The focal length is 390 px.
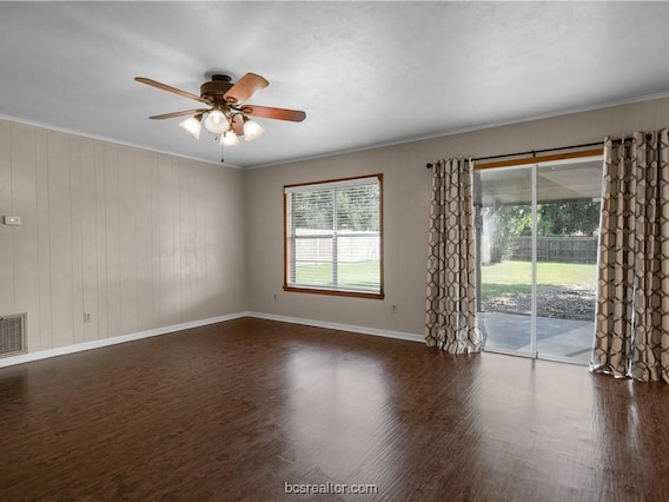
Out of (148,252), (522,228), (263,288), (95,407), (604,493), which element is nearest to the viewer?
(604,493)

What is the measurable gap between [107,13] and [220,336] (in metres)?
4.19

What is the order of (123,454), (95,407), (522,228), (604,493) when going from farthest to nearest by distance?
(522,228), (95,407), (123,454), (604,493)

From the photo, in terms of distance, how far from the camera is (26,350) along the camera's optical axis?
4.35m

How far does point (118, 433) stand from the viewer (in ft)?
8.95

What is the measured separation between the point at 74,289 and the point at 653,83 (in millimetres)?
6480

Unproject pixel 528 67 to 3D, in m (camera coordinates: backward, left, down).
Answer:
(-3.14, -1.56, -1.47)

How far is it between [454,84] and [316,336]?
144 inches

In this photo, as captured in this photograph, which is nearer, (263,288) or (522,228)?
(522,228)

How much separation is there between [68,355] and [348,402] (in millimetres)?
3569

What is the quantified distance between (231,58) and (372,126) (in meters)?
2.19

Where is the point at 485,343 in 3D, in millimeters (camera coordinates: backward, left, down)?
(-4830, -1872, 1146)

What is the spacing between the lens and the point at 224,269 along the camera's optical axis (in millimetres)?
6701

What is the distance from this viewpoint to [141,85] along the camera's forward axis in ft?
11.0

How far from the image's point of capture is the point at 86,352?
15.5 feet

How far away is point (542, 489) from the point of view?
6.87 feet

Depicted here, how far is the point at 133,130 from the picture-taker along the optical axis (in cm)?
470

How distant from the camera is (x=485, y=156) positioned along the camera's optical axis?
4.74m

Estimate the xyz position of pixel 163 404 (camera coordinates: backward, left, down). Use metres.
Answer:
(-3.21, 1.42, 1.28)

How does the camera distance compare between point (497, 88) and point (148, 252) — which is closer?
point (497, 88)

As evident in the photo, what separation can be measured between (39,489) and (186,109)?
11.0 feet

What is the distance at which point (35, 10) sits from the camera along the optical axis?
2.29 meters

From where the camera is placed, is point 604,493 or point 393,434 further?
point 393,434
